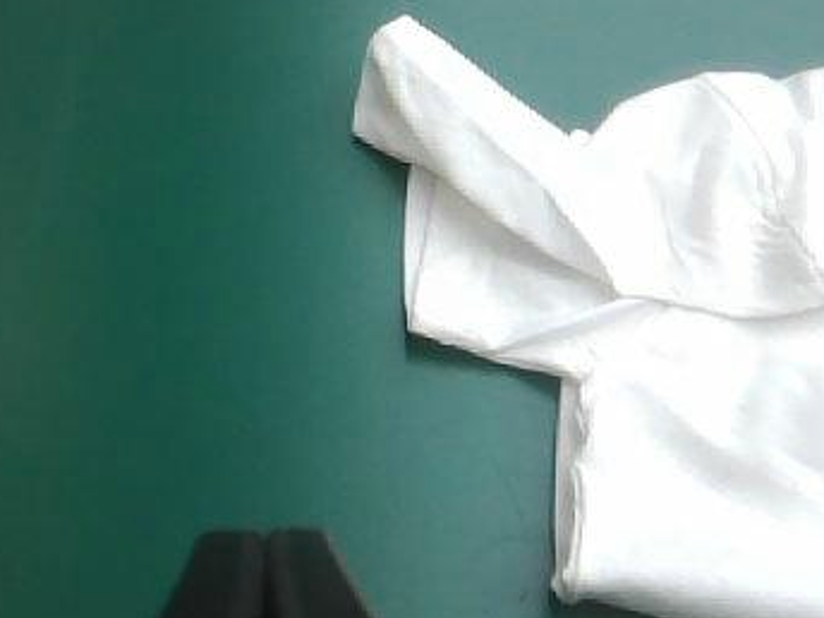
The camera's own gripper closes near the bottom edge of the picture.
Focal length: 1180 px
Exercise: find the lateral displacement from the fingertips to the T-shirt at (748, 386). The lateral shift required before the jaws line up with the T-shirt is 6.0 inches right.
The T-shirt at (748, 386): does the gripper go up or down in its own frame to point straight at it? In the gripper's own frame, pointing straight at the T-shirt at (748, 386) requires the gripper to move down.
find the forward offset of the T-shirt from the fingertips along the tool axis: Projected onto the approach axis, the distance from the fingertips to the T-shirt comes to 9.3 inches.
